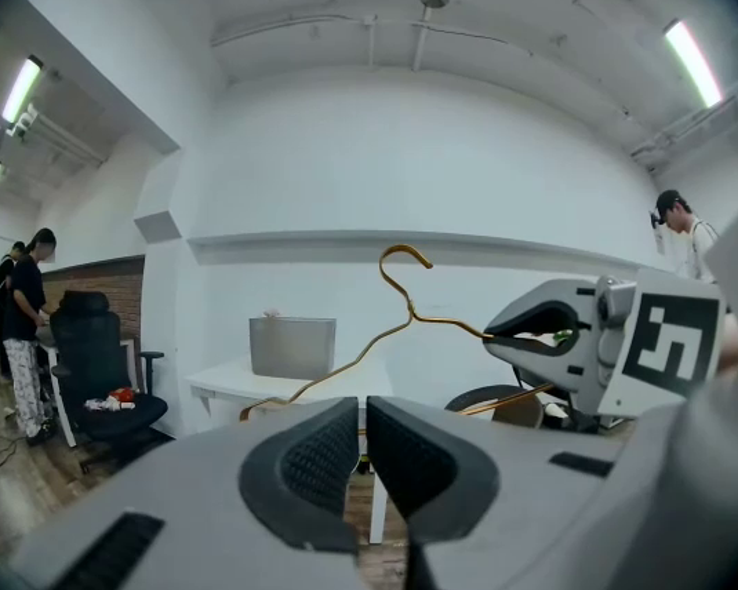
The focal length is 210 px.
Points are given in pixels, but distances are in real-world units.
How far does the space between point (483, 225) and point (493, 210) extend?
139mm

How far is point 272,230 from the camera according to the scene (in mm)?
1100

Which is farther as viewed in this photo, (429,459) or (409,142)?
(409,142)

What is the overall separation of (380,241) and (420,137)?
0.76m

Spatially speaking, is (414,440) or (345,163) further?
(345,163)

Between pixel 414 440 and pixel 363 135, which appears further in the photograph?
pixel 363 135

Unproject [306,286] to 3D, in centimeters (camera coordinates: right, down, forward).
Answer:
(-38.1, -5.5, 124.2)

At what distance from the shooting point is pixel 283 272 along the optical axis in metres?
1.24

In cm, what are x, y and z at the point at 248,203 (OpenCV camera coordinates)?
(-73.7, -56.9, 110.4)

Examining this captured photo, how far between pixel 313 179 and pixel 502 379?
70.57 inches

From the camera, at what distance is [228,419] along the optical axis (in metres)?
1.12

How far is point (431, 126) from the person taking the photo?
115.9cm

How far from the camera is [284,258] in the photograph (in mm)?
1245

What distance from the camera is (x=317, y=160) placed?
1.13 meters

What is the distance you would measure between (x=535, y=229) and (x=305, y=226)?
147.5cm

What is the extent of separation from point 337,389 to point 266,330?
36.2 centimetres

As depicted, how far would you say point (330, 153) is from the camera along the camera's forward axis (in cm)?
113.0

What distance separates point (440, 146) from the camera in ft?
3.78

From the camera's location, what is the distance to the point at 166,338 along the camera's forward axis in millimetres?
999

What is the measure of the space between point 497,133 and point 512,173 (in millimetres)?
359

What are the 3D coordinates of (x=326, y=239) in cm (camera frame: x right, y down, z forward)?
(-26.6, -35.0, 125.3)
